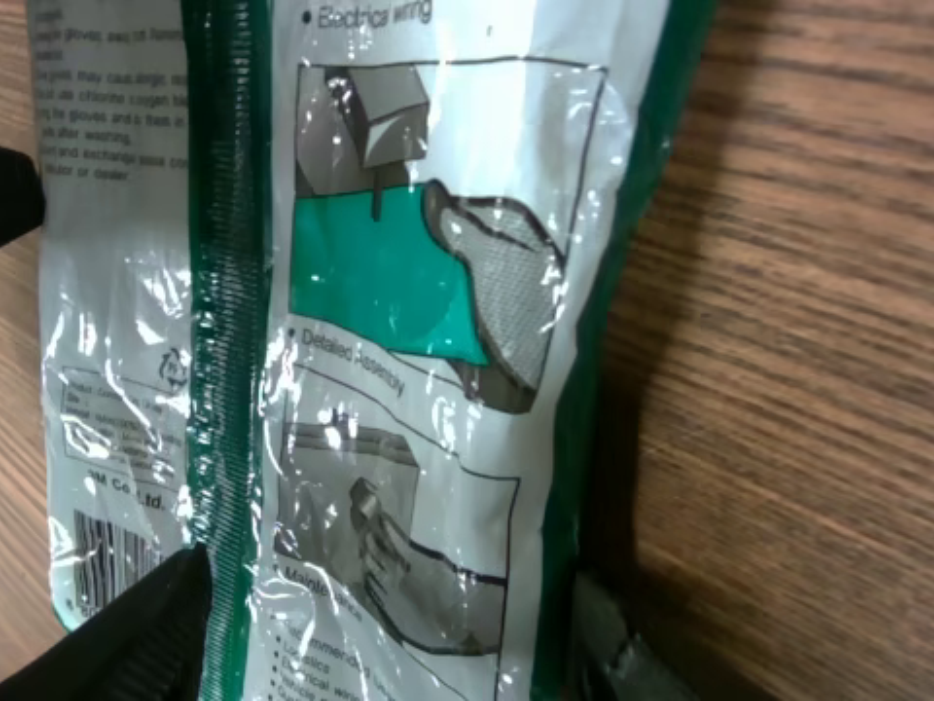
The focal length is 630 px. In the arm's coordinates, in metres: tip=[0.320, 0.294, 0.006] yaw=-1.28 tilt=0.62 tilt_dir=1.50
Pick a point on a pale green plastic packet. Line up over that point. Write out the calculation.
Pale green plastic packet: at (431, 137)
Where the gripper would land: (384, 578)
Gap right in the image ≈ 0.006 m
Gap up in the image ≈ 0.063 m
Image right, in the arm's axes = (cos(yaw), sin(yaw)) = (cos(-1.28), sin(-1.28)) = (0.287, -0.958)
Image up, in the arm's axes = (-sin(yaw), cos(yaw)) = (0.958, 0.287)
Move = gap right × image right + gap up × image up = 0.006 × (0.287, -0.958) + 0.063 × (0.958, 0.287) = (0.062, 0.012) m
New position = tip + move = (0.320, 0.294) + (0.062, 0.012) = (0.382, 0.306) m
Length of the move = √(0.062² + 0.012²) = 0.063 m
Lined up already (within 0.02 m)? 0.063 ≥ 0.02, so no
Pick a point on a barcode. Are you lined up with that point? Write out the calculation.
Barcode: at (119, 553)
Where the gripper would land: (384, 578)
Gap right in the image ≈ -0.076 m
Gap up in the image ≈ -0.023 m (measured parallel to the ground, though from here the point appears above the landing spot)
Image right, in the arm's axes = (cos(yaw), sin(yaw)) = (cos(-1.28), sin(-1.28)) = (0.287, -0.958)
Image up, in the arm's axes = (-sin(yaw), cos(yaw)) = (0.958, 0.287)
Move = gap right × image right + gap up × image up = -0.076 × (0.287, -0.958) + (-0.023) × (0.958, 0.287) = (-0.044, 0.066) m
New position = tip + move = (0.320, 0.294) + (-0.044, 0.066) = (0.276, 0.360) m
Length of the move = √((-0.044)² + 0.066²) = 0.079 m
Lined up (within 0.02 m)? 0.079 ≥ 0.02, so no
